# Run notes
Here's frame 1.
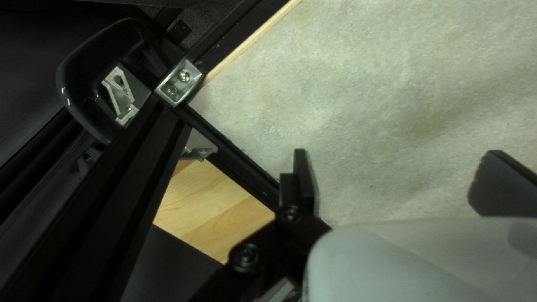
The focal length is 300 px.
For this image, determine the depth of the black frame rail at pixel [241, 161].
27 centimeters
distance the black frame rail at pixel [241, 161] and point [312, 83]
9 centimeters
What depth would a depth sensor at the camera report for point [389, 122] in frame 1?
26 centimeters
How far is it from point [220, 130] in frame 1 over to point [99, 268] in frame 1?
16 centimeters
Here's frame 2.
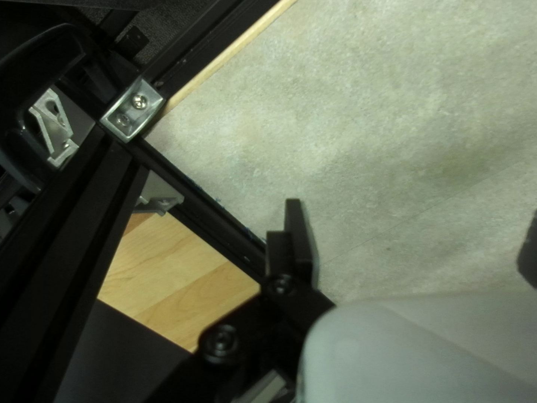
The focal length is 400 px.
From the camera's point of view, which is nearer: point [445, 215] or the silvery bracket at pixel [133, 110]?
the silvery bracket at pixel [133, 110]
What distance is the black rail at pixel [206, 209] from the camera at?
27 centimeters
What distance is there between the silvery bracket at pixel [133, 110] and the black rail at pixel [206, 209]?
8 centimeters
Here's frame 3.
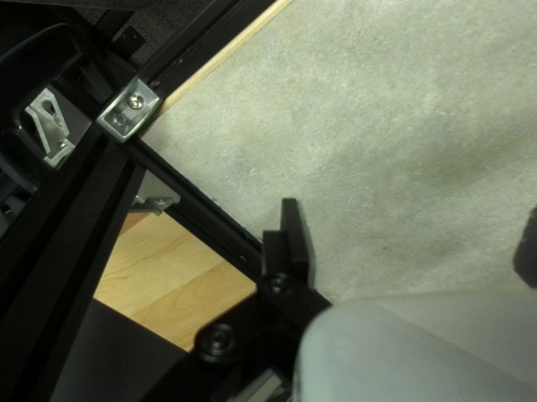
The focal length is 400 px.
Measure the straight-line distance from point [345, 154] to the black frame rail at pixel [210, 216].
10 centimeters
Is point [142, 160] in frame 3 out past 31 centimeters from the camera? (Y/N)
N
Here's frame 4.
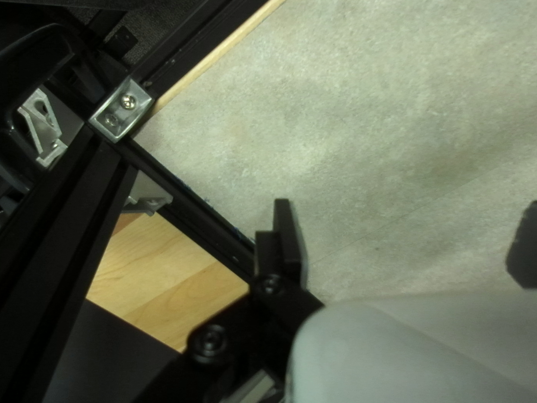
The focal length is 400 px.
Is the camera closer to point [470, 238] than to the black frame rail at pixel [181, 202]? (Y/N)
N
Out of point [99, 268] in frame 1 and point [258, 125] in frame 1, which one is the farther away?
point [258, 125] in frame 1
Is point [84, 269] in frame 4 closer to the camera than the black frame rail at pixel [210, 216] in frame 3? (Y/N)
Y
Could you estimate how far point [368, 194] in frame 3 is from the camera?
28 centimeters
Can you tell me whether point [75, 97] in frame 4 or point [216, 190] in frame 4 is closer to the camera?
point [75, 97] in frame 4
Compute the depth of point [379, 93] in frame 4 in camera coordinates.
24 centimeters
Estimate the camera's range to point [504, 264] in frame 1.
7 centimeters
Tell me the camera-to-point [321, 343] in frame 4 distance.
7 centimeters
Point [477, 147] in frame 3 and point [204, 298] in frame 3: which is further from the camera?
point [204, 298] in frame 3
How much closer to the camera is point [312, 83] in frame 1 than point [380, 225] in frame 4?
6 centimeters
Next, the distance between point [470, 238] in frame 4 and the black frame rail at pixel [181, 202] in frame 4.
22 centimeters
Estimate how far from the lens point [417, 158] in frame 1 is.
28 centimeters
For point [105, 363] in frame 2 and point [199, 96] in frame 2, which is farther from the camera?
point [105, 363] in frame 2
